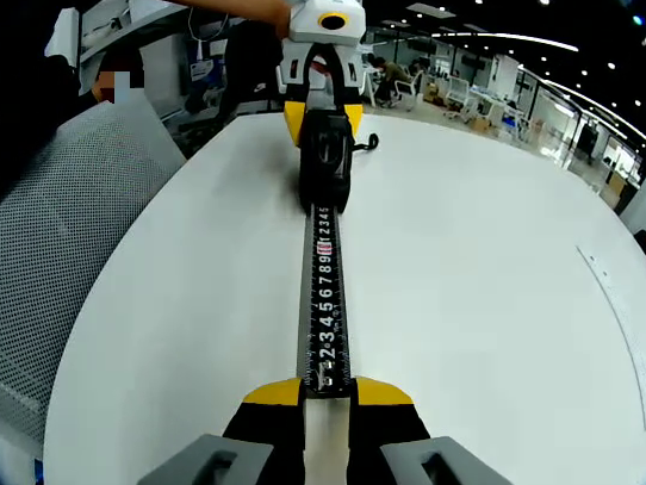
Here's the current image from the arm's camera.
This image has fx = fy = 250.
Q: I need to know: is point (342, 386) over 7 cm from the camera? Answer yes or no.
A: Yes.
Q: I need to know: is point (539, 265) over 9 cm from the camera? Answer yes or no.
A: Yes.
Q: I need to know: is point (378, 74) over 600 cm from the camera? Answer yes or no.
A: No.
